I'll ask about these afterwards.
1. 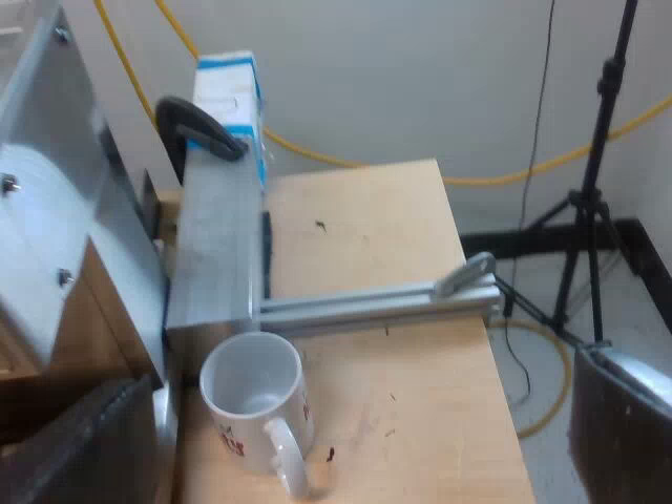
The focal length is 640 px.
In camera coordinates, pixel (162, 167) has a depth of 138 centimetres.
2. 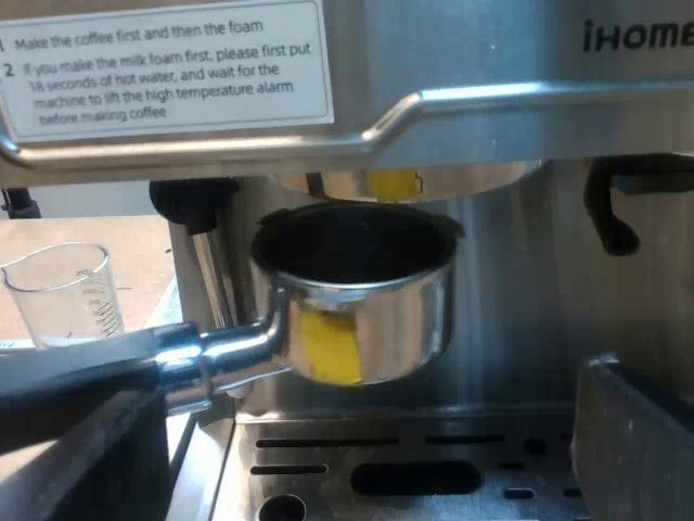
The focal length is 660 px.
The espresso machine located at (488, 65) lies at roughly 13 centimetres from the camera.
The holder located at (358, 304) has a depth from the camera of 18 centimetres.
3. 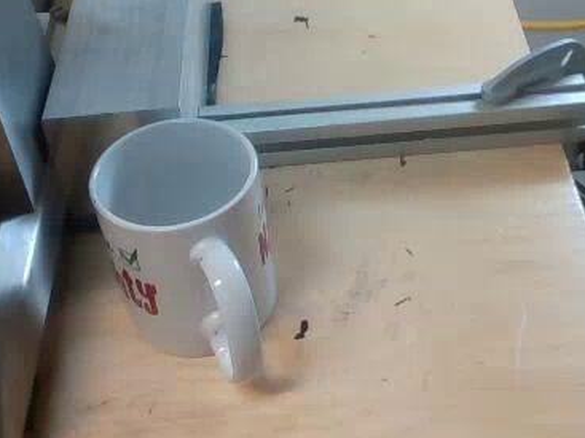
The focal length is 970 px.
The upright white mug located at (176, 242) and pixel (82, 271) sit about 14 centimetres from each other.
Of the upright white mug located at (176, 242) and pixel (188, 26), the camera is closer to the upright white mug located at (176, 242).
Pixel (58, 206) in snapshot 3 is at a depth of 55 centimetres.
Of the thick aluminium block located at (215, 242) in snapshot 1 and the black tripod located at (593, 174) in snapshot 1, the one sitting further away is the black tripod.
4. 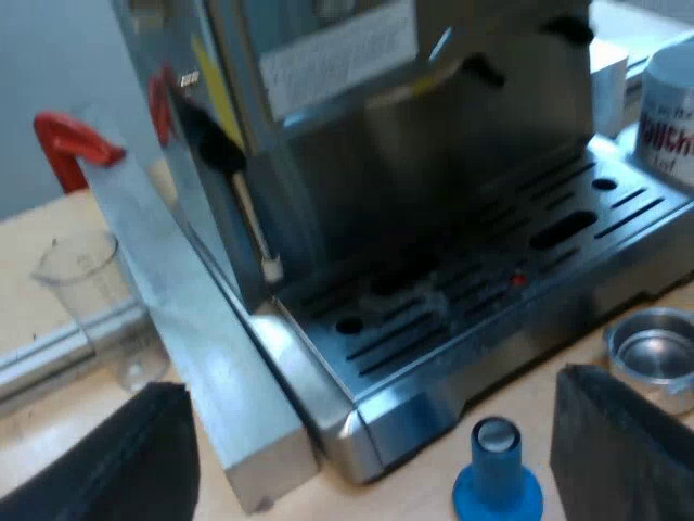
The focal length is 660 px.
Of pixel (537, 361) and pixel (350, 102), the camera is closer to pixel (350, 102).
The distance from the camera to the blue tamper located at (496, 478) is 35 centimetres.
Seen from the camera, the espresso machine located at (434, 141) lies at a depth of 47 centimetres.
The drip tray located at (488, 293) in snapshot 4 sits 43 centimetres from the camera.
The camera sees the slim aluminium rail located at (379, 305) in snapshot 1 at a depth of 63 centimetres.
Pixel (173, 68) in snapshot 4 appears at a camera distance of 34 centimetres.
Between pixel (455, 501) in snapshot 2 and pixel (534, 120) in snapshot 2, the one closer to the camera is pixel (534, 120) in snapshot 2.
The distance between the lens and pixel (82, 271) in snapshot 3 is 56 centimetres.
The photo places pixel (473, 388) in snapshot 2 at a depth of 32 centimetres.
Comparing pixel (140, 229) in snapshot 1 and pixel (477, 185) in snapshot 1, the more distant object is pixel (477, 185) in snapshot 1.
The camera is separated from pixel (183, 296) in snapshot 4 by 49 centimetres.
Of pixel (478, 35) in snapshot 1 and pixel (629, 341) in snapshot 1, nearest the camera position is pixel (478, 35) in snapshot 1.
